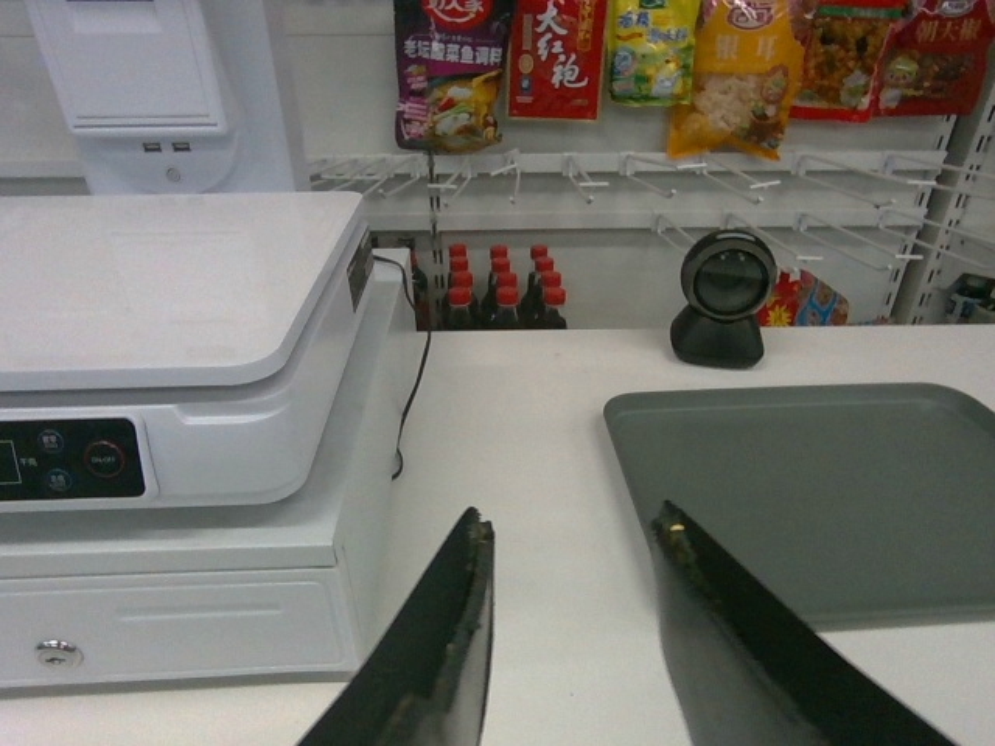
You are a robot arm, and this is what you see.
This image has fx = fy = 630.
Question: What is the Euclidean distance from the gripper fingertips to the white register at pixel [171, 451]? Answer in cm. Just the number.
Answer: 22.6

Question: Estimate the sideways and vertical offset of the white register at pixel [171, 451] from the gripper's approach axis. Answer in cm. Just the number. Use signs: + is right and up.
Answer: -15.3, -8.9

